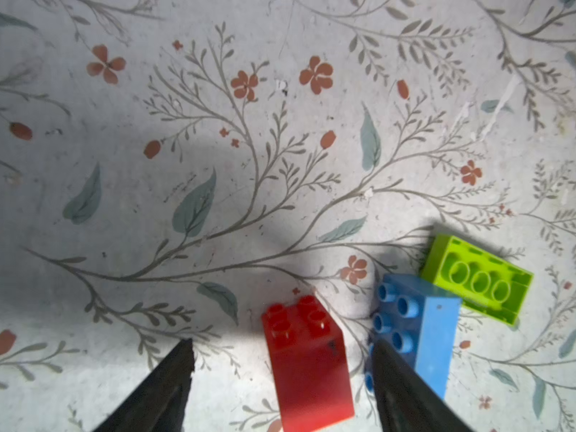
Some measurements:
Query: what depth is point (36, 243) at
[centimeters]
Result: 9.9
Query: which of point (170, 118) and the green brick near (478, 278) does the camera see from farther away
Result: green brick near (478, 278)
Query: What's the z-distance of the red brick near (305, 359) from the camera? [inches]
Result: 3.8
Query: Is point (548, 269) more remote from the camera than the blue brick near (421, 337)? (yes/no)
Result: yes
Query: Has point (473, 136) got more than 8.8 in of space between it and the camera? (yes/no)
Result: no
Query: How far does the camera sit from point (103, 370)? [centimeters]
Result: 11.0
